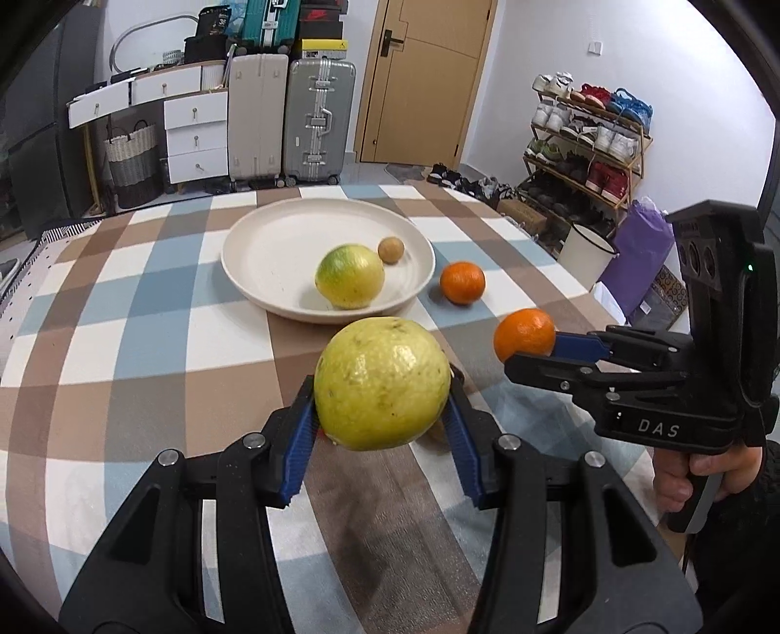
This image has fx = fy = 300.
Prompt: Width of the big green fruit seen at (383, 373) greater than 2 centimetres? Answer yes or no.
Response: Yes

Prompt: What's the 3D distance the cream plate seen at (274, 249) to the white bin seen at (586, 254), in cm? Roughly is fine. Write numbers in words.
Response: One hundred thirty-nine centimetres

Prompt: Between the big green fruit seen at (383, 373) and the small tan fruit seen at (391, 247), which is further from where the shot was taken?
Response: The small tan fruit

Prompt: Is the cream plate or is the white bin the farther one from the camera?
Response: The white bin

